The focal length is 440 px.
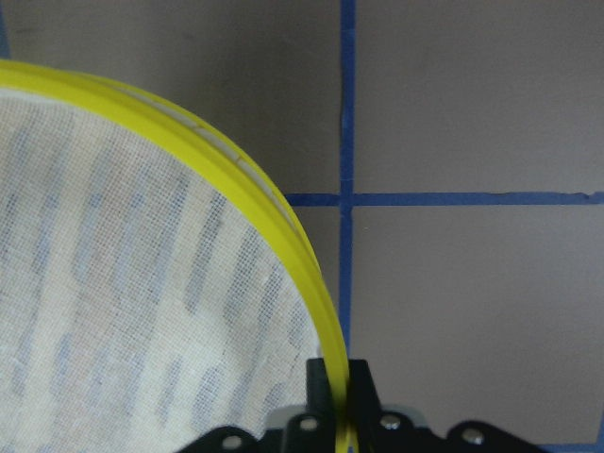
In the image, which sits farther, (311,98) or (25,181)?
(311,98)

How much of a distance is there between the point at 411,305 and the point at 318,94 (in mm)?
183

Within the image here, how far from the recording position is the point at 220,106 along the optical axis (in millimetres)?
312

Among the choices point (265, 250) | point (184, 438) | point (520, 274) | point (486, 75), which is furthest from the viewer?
point (520, 274)

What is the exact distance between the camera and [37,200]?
153mm

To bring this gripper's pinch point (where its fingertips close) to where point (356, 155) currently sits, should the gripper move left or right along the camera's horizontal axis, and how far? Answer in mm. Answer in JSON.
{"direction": "right", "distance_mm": 25}

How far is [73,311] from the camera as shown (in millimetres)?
166

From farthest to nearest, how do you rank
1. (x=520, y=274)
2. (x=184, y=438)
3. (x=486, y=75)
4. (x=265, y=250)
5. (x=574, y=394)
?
(x=574, y=394) > (x=520, y=274) > (x=486, y=75) > (x=184, y=438) > (x=265, y=250)

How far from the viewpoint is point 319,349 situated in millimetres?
157

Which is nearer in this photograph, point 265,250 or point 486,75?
point 265,250

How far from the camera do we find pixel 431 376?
1.243 feet

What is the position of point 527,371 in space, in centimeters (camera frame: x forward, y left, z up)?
(37.6, -19.0, -12.8)

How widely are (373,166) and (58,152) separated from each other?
223 mm

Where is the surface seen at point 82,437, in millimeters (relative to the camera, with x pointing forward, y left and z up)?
(176, 91, -87)

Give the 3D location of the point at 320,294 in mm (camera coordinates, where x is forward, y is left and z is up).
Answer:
(133, -4, -22)

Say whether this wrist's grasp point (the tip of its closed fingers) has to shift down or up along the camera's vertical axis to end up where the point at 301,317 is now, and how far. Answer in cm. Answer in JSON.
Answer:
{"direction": "up", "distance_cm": 2.6}

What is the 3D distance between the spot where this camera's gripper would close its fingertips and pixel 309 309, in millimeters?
45

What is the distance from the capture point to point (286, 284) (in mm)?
156

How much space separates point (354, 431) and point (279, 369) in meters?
0.042

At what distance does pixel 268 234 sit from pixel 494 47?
0.840ft

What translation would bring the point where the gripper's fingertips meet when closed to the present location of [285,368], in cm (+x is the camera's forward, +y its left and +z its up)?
(0.7, 1.9, 0.5)

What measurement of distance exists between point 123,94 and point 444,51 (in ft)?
0.811

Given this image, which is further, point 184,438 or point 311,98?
point 311,98

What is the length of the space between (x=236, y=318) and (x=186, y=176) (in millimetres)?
56

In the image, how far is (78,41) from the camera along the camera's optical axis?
29.9cm

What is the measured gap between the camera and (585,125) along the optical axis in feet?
1.029

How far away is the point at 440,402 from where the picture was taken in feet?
1.270
